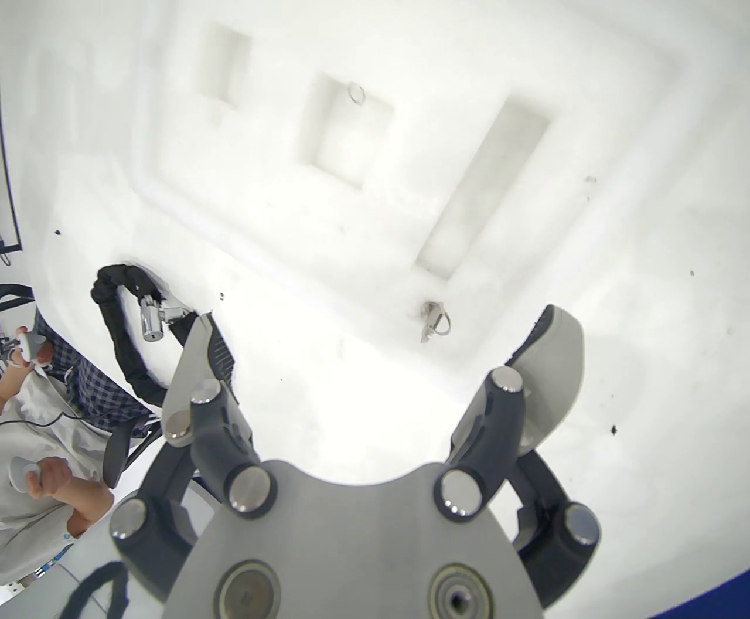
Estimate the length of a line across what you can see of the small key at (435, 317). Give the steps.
Physical size ~ 2.0 cm
Edges: (435, 302), (435, 334)
Size in pixels = 334 - 302 = 32 px
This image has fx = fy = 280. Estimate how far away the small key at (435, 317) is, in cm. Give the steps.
Distance from the camera = focal length * physical size / size in pixels = 280 * 2.0 / 32 = 17.5 cm
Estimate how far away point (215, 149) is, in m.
0.19
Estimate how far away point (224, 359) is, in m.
0.11
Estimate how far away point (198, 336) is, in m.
0.11
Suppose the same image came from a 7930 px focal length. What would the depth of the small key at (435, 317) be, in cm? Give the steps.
Distance from the camera = focal length * physical size / size in pixels = 7930 * 2.0 / 32 = 495.6 cm
